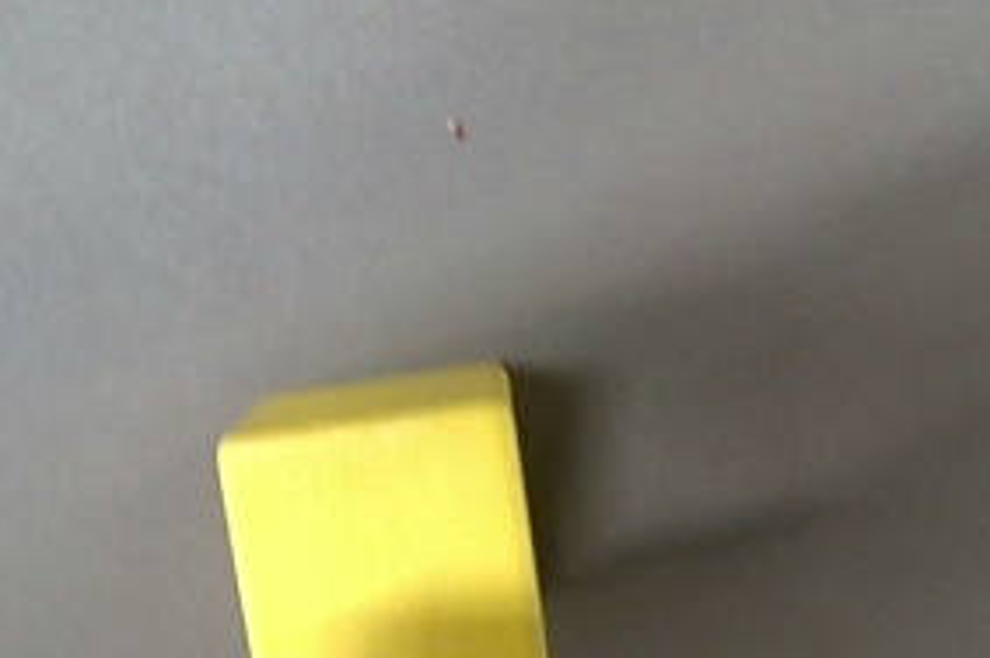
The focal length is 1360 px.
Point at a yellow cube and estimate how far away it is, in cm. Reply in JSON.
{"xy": [379, 512], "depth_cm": 22.1}
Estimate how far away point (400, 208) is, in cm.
25.6
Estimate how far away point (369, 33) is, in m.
0.250
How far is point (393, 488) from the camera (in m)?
0.221
